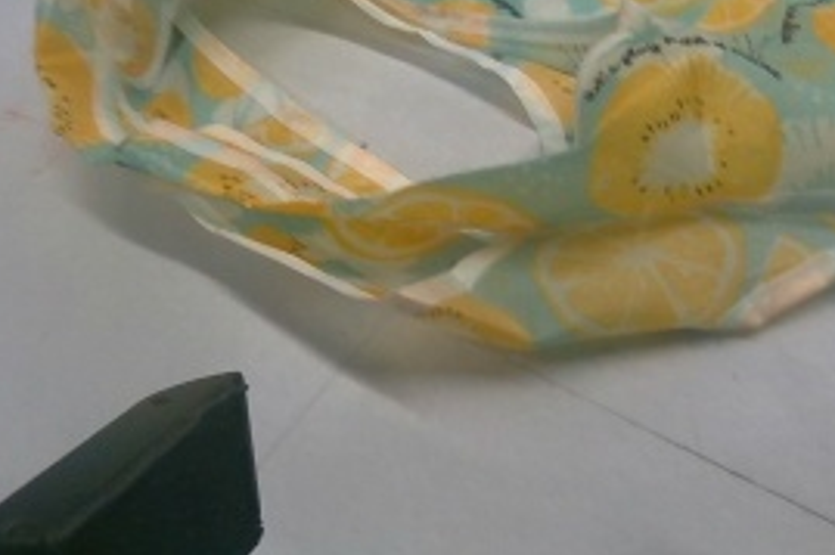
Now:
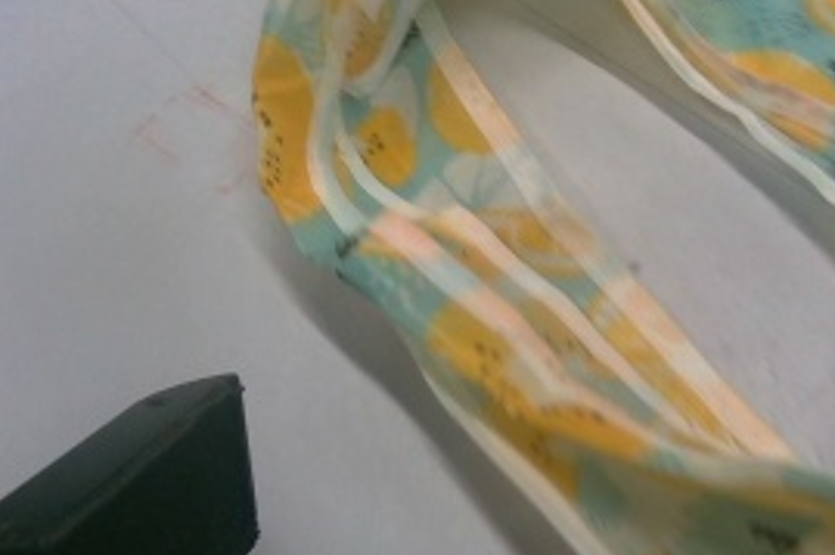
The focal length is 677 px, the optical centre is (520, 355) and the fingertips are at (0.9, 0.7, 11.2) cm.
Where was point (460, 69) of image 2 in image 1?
[215, 47]
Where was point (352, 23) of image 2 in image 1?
[113, 14]
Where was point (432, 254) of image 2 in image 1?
[188, 138]
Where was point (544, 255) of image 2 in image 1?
[288, 145]
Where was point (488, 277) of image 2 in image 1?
[239, 152]
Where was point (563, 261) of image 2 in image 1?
[302, 145]
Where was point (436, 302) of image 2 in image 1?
[189, 160]
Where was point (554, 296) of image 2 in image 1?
[295, 162]
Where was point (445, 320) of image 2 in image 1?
[196, 168]
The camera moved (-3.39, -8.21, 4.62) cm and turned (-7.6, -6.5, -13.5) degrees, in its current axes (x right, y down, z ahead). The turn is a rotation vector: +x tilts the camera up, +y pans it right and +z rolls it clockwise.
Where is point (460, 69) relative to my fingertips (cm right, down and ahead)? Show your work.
Match in image 1: (215, 47)
Lens distortion: small
Without the rotation = (215, 47) rotated by (7.6, 6.5, 13.5) degrees = (375, -112)
Disparity in y = -112 - 69 = -181 px
Pixels from centre = -112 - 355 = -467 px
Depth = (focal length * move down - pixels from centre * move ahead) / disparity = (677 * (-8.21) - (-467) * 4.62) / (-181) = (-5558.17 - (-2157.54)) / (-181) = -3400.63 / (-181) = 18.8 cm
Right of the camera = (x - centre x) * depth / focal length = (460 - 520) * 18.8 / 677 = -1.7 cm
Down from the camera = (y - centre y) * depth / focal length = (69 - 355) * 18.8 / 677 = -7.9 cm
From the fingertips = (right, down, depth) - fingertips = (-1.7, -7.9, 18.8) - (0.9, 0.7, 11.2) = (-2.6, -8.6, 7.6) cm
Between the fingers? no
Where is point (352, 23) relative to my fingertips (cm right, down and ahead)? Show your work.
Match in image 1: (113, 14)
Lens distortion: small
Without the rotation = (113, 14) rotated by (7.6, 6.5, 13.5) degrees = (283, -166)
Disparity in y = -166 - 23 = -189 px
Pixels from centre = -166 - 355 = -521 px
Depth = (focal length * move down - pixels from centre * move ahead) / disparity = (677 * (-8.21) - (-521) * 4.62) / (-189) = (-5558.17 - (-2407.02)) / (-189) = -3151.15 / (-189) = 16.7 cm
Right of the camera = (x - centre x) * depth / focal length = (352 - 520) * 16.7 / 677 = -4.1 cm
Down from the camera = (y - centre y) * depth / focal length = (23 - 355) * 16.7 / 677 = -8.2 cm
From the fingertips = (right, down, depth) - fingertips = (-4.1, -8.2, 16.7) - (0.9, 0.7, 11.2) = (-5.0, -8.9, 5.5) cm
Between the fingers? no
